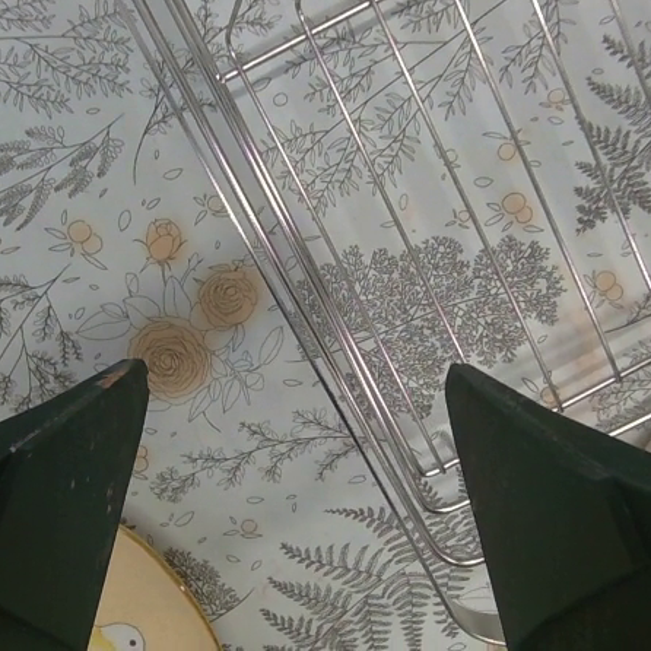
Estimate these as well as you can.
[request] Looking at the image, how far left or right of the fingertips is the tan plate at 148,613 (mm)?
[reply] Left 73 mm.
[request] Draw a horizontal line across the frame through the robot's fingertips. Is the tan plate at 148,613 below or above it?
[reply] Below.
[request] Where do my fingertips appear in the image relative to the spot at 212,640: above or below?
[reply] Above.
